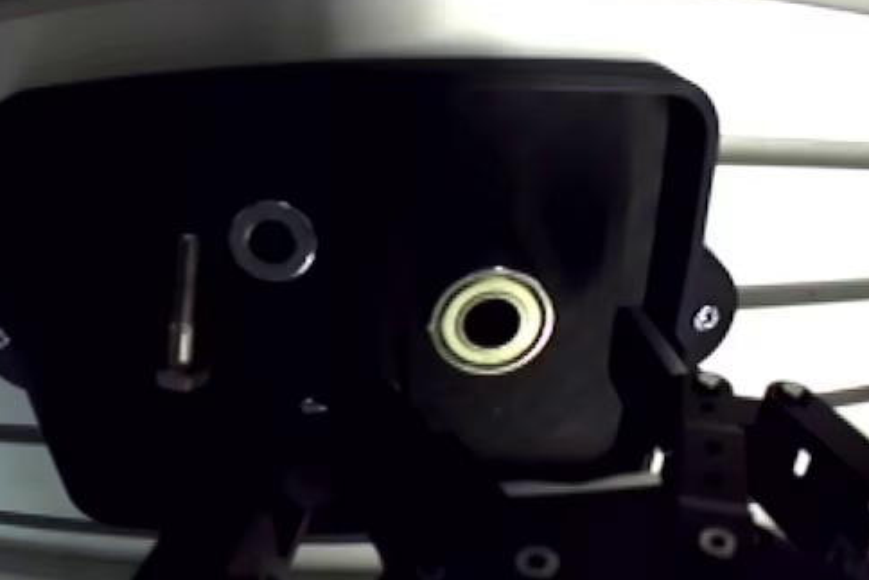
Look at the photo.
A grasp on the washer seen at 241,243 requires a jaw opening of about 2.4 cm.
Looking through the camera, the bolt seen at 184,313 is about 18.5 cm away.
Between the washer seen at 241,243 and the black tray seen at 81,189, the distance is 4.8 cm.
